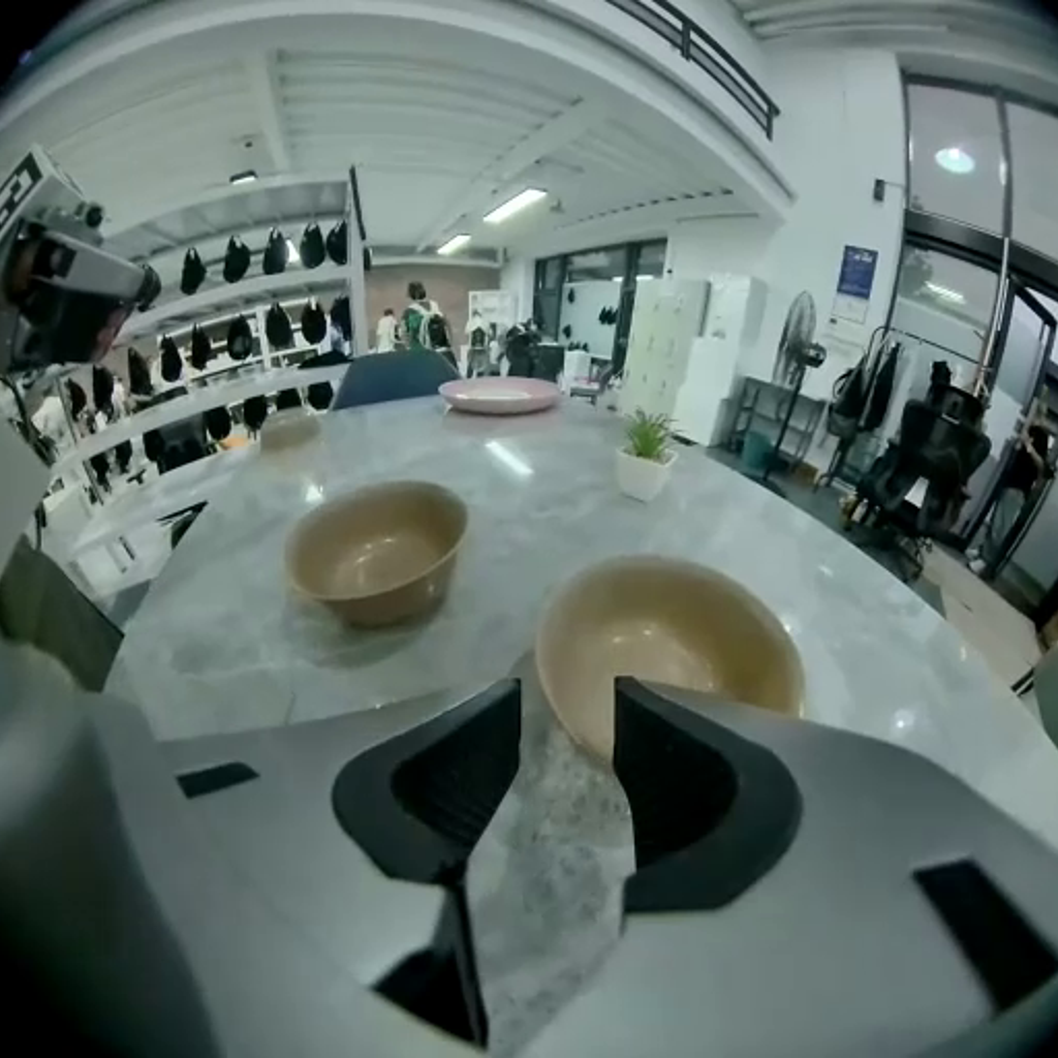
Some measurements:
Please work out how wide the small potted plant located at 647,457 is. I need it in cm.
The estimated width of the small potted plant located at 647,457 is 5 cm.
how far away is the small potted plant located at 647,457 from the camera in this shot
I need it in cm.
The small potted plant located at 647,457 lies at roughly 30 cm from the camera.
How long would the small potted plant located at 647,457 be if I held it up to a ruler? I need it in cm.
The length of the small potted plant located at 647,457 is about 8 cm.
